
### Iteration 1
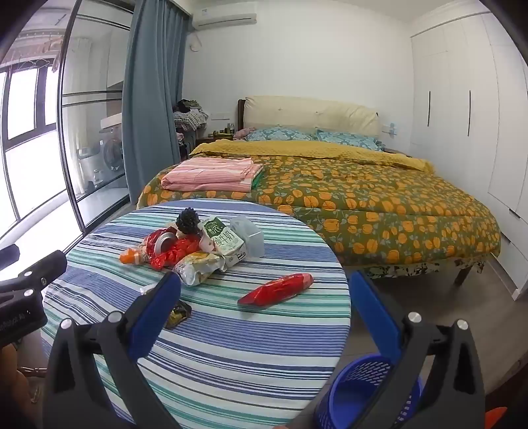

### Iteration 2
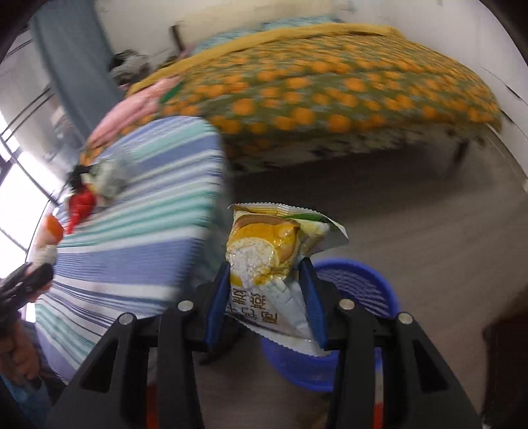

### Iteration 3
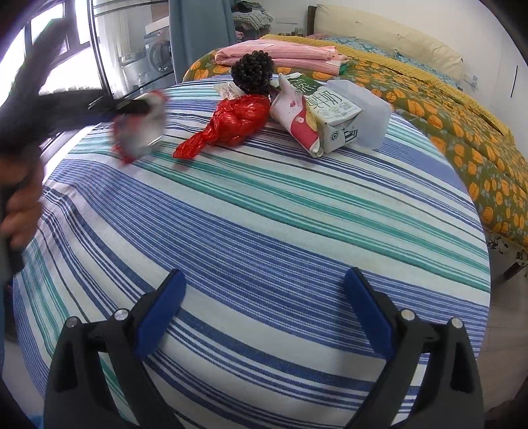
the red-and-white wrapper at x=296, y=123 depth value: 0.174 m
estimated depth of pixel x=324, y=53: 0.358 m
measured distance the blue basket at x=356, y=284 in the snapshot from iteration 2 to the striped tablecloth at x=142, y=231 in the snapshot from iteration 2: 0.430 m
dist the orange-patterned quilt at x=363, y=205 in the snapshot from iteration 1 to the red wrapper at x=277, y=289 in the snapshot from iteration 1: 0.484 m
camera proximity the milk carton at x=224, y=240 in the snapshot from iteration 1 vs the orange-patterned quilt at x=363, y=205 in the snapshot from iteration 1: The milk carton
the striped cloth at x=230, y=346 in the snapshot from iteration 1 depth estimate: 0.230 m
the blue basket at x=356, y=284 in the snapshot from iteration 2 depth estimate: 0.408 m
